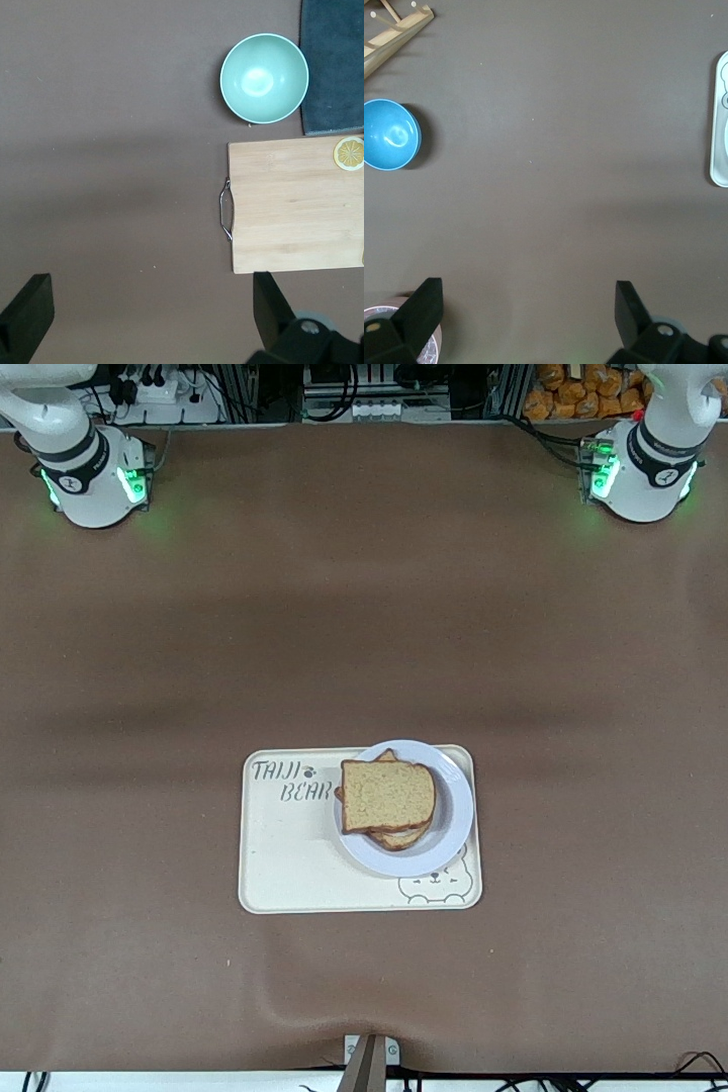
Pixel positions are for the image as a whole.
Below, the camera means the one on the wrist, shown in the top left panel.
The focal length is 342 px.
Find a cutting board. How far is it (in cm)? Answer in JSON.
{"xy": [298, 205], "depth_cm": 58.9}
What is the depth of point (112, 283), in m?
0.624
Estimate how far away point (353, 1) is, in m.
0.538
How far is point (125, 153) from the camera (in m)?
0.583
